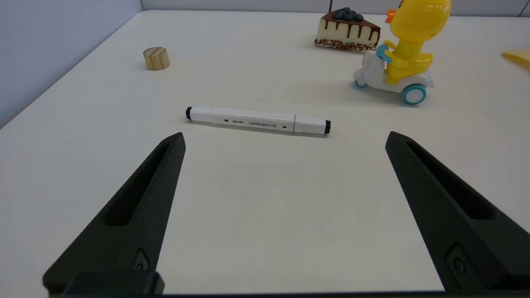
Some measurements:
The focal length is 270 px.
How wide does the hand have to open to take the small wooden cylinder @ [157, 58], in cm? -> 3.3 cm.
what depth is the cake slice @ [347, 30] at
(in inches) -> 15.9 in.
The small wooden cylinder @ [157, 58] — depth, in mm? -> 370 mm.
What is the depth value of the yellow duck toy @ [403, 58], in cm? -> 29.4 cm.
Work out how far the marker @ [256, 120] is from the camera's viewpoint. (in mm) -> 280 mm.
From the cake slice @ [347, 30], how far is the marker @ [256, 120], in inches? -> 9.3 in.
